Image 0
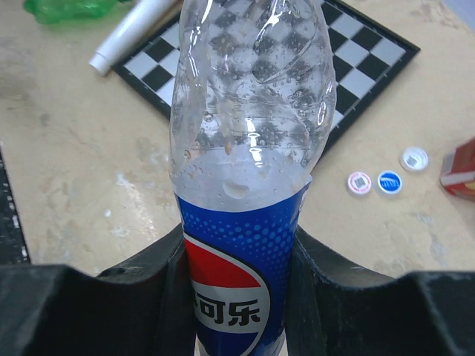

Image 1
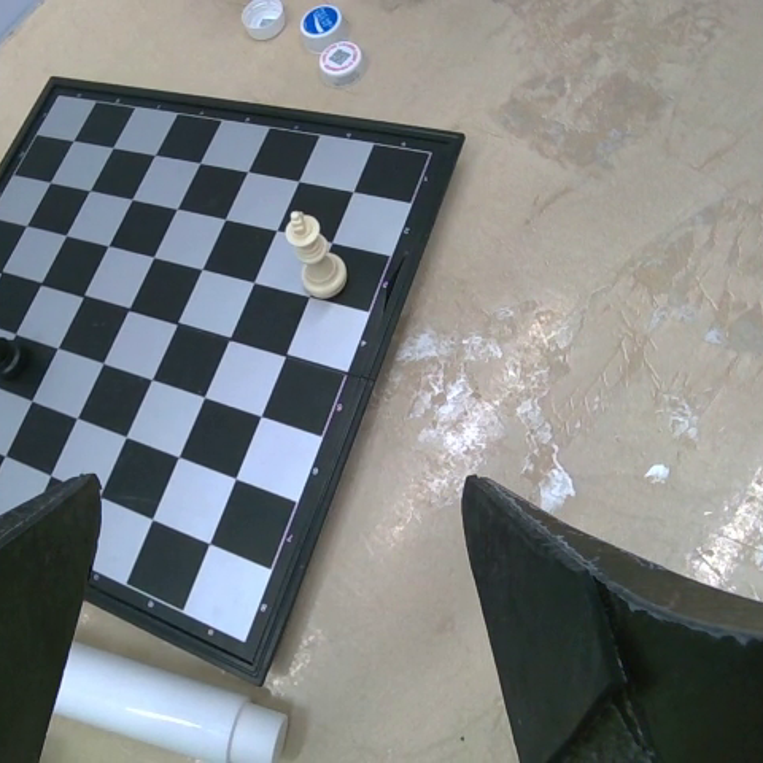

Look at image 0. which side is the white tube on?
left
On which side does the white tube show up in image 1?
left
